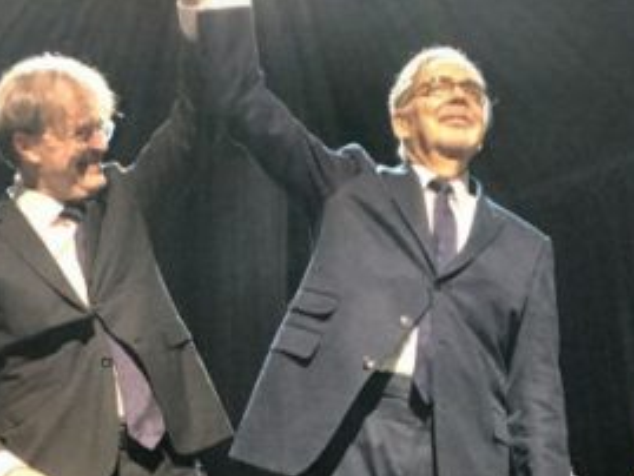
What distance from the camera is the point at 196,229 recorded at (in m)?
7.99

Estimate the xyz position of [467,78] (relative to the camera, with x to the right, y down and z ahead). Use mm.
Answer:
(356, -377, 2959)

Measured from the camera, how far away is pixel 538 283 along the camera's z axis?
9.14 feet

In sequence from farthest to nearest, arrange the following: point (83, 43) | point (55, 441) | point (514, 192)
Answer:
point (514, 192) → point (83, 43) → point (55, 441)

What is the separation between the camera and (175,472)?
7.89 ft

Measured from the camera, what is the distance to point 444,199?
2799 millimetres

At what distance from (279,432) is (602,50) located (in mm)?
6476

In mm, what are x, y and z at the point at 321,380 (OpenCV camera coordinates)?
(9, 279, 2443)

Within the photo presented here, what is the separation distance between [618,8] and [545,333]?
5.56 meters

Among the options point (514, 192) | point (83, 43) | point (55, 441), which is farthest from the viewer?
point (514, 192)

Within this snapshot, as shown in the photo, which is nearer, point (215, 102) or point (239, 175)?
point (215, 102)

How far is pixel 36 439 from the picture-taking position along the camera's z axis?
236 cm

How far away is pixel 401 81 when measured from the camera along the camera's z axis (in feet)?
10.00

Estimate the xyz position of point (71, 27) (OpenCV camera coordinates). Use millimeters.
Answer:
(-1555, -1338, 7806)

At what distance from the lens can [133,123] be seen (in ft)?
27.6

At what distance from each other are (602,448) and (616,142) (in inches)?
88.3

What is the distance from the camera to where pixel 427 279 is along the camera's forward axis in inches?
103

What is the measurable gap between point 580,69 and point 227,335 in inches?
120

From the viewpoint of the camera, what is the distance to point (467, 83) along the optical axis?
2.95 meters

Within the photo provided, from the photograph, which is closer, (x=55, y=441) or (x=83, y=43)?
(x=55, y=441)

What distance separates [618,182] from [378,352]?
730 centimetres

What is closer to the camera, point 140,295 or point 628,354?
point 140,295

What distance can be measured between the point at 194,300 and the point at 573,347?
3050 mm
